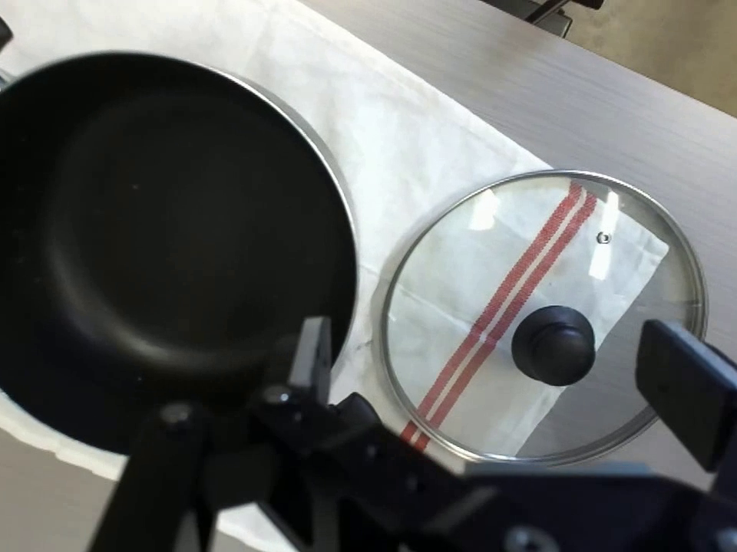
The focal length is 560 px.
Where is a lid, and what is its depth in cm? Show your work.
Pixel: (553, 261)
Edge pixels: (383, 317), (706, 317)
Apparent span = 706 - 383 = 323 px
Physical span: about 25.1 cm
Depth = focal length * physical span / apparent span = 560 * 25.1 / 323 = 43.5 cm
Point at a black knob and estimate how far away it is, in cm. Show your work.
Pixel: (553, 342)
Edge pixels: (511, 346), (594, 346)
Apparent span = 594 - 511 = 83 px
Physical span: about 5.8 cm
Depth = focal length * physical span / apparent span = 560 * 5.8 / 83 = 39.1 cm
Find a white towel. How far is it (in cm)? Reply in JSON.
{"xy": [417, 150], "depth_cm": 40.8}
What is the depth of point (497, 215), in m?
0.42
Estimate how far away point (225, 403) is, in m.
0.42
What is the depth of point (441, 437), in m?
0.47
